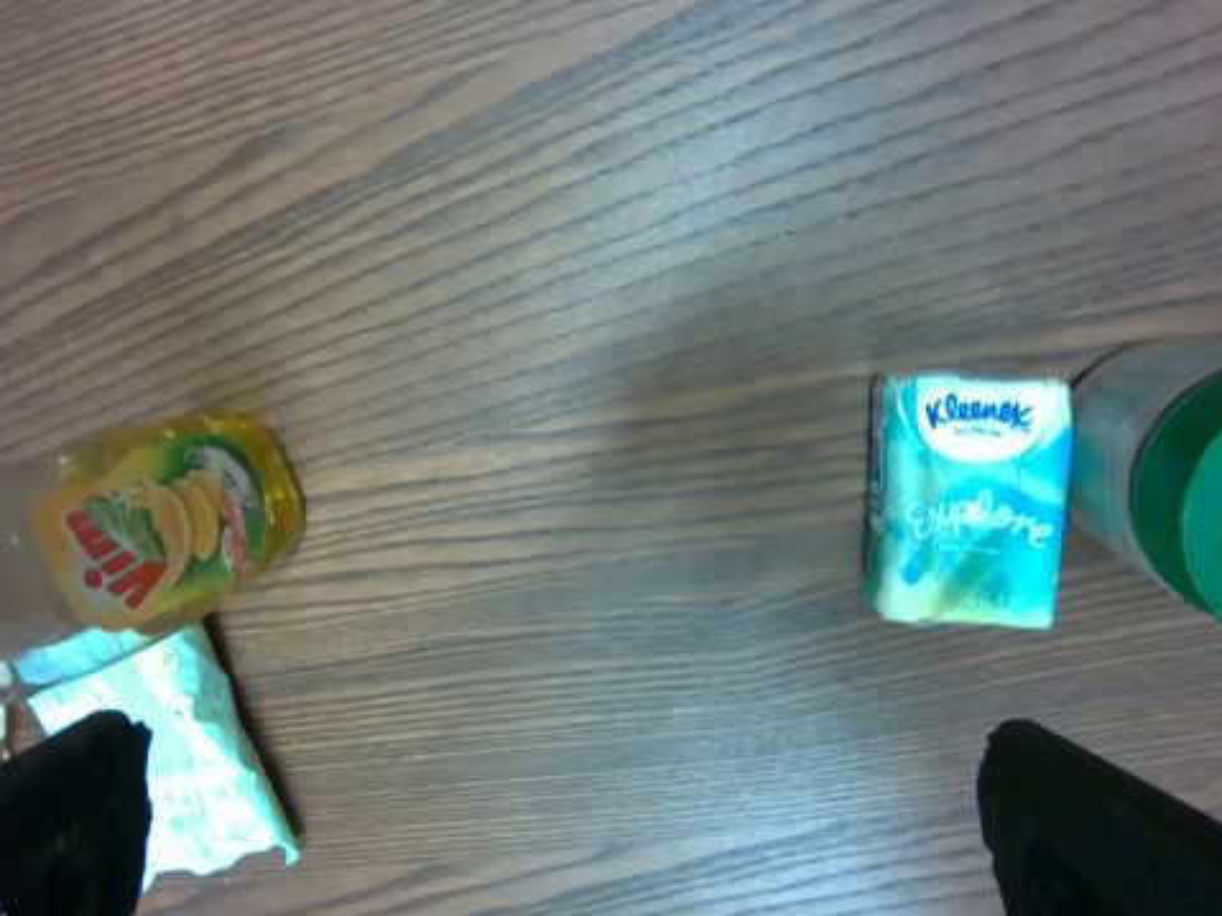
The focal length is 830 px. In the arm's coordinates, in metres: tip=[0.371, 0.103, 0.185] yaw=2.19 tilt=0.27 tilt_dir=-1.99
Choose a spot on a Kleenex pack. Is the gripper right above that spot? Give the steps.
Kleenex pack: at (975, 435)
Where the gripper would land: (667, 451)
Gap right in the picture ≈ 0.090 m
Gap up in the picture ≈ 0.013 m
Picture right, in the arm's axes = (cos(yaw), sin(yaw)) = (cos(2.19), sin(2.19)) = (-0.580, 0.814)
Picture up, in the arm's axes = (-sin(yaw), cos(yaw)) = (-0.814, -0.580)
Move = gap right * picture right + gap up * picture up = 0.090 * (-0.580, 0.814) + 0.013 * (-0.814, -0.580) = (-0.063, 0.066) m
New position = tip + move = (0.371, 0.103) + (-0.063, 0.066) = (0.308, 0.169) m
Length of the move = sqrt((-0.063)^2 + 0.066^2) = 0.091 m
Lined up (within 0.02 m)? 0.091 >= 0.02, so no
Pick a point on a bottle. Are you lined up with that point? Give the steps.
Bottle: at (6, 575)
Where the gripper would land: (667, 451)
Gap right in the picture ≈ -0.145 m
Gap up in the picture ≈ -0.012 m
Picture right, in the arm's axes = (cos(yaw), sin(yaw)) = (cos(2.19), sin(2.19)) = (-0.580, 0.814)
Picture up, in the arm's axes = (-sin(yaw), cos(yaw)) = (-0.814, -0.580)
Move = gap right * picture right + gap up * picture up = -0.145 * (-0.580, 0.814) + (-0.012) * (-0.814, -0.580) = (0.094, -0.111) m
New position = tip + move = (0.371, 0.103) + (0.094, -0.111) = (0.465, -0.008) m
Length of the move = sqrt(0.094^2 + (-0.111)^2) = 0.145 m
Lined up (within 0.02 m)? 0.145 >= 0.02, so no
